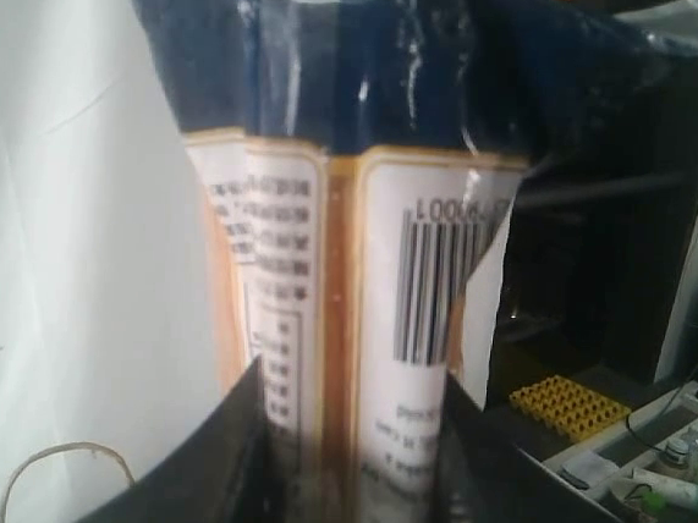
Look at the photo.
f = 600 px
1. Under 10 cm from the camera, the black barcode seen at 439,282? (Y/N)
Y
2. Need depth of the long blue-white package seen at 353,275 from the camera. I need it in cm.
7.6 cm
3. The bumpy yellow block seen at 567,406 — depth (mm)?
2490 mm
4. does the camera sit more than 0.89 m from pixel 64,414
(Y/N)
N
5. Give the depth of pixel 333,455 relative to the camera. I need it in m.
0.084 m
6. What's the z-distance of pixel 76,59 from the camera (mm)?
501 mm
